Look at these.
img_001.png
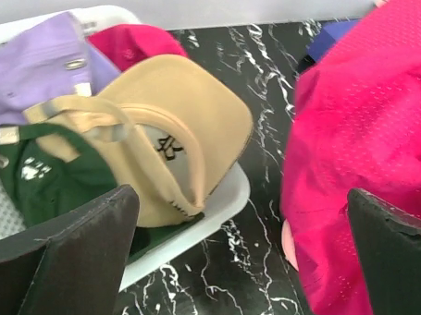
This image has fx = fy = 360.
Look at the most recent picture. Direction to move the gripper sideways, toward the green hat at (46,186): left.
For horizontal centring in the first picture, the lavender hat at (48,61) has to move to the right.
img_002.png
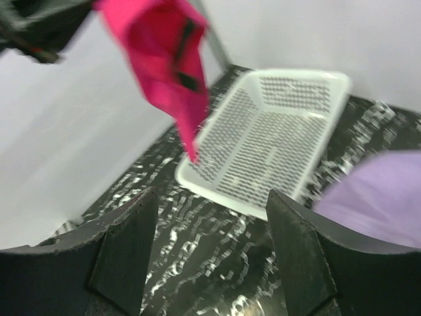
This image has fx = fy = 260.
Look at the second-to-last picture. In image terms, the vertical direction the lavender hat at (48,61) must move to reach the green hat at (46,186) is down.
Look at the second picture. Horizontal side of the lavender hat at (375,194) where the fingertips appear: left
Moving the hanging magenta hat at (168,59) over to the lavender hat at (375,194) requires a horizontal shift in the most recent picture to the right.
